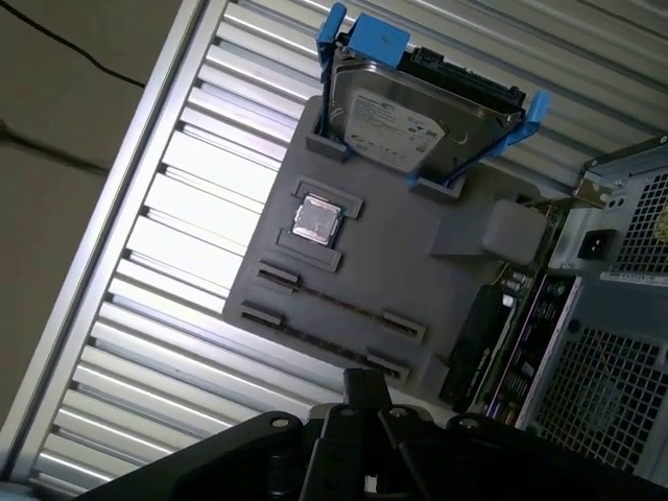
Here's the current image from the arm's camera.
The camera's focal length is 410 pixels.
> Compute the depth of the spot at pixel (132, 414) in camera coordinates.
Close to 347 millimeters.
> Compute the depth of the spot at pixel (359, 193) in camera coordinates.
Close to 345 millimeters.
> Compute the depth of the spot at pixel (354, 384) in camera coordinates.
Close to 141 millimeters.
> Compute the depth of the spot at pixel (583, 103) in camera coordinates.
Close to 362 millimeters.
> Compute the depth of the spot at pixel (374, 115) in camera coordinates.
Close to 254 millimeters.
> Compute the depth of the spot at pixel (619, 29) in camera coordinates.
Close to 362 millimeters.
